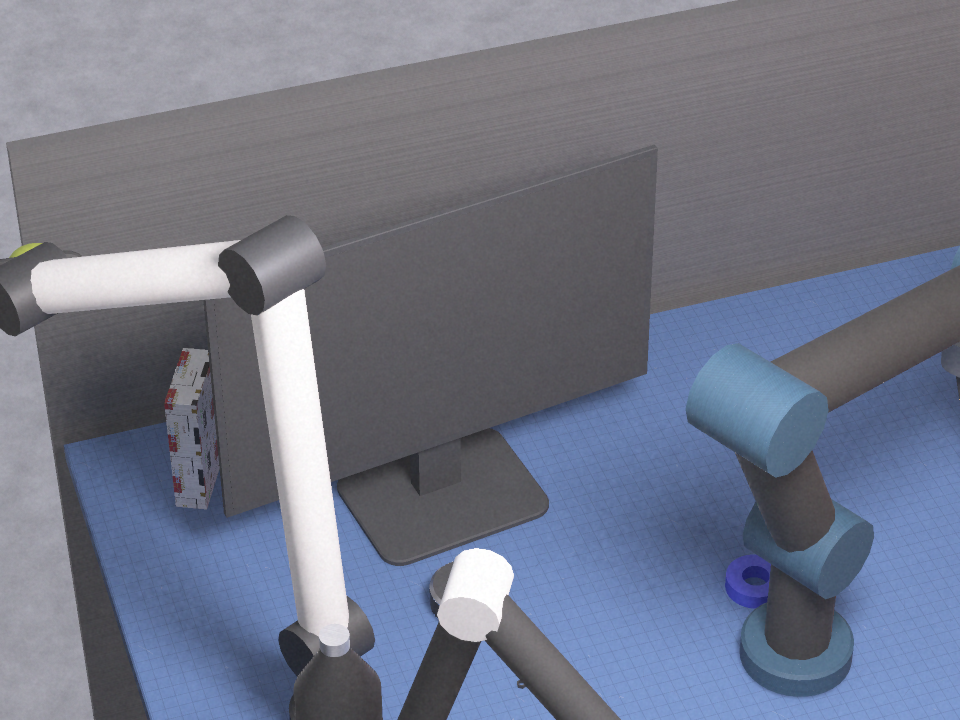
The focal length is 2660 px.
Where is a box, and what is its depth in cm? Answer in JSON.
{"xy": [192, 430], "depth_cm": 310.2}
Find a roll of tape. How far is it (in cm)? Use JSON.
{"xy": [744, 589], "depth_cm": 305.5}
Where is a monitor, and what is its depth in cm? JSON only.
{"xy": [452, 353], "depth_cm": 305.1}
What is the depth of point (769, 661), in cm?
295.0
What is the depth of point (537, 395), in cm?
316.0
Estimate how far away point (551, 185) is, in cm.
296.3
